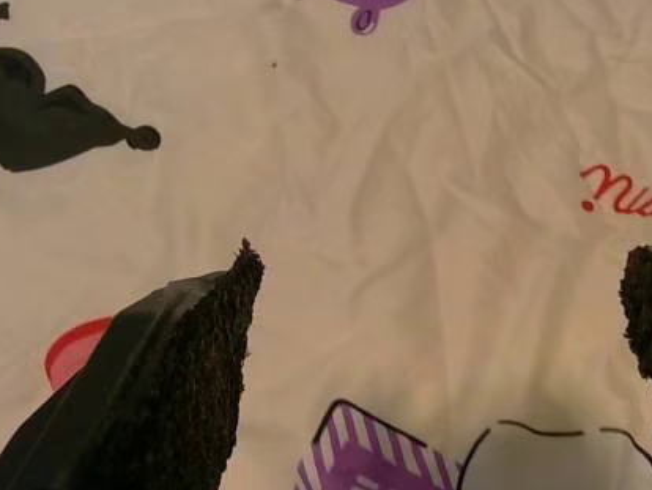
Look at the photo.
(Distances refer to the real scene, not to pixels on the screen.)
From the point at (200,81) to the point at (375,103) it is 4 inches.
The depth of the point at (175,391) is 3 inches.
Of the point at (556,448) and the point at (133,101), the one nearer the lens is the point at (556,448).
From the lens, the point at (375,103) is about 14 inches away.
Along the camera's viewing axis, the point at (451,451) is 10 inches out.
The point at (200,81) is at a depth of 16 inches.
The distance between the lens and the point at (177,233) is 13 inches.
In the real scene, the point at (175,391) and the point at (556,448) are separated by 8 inches, point to point.
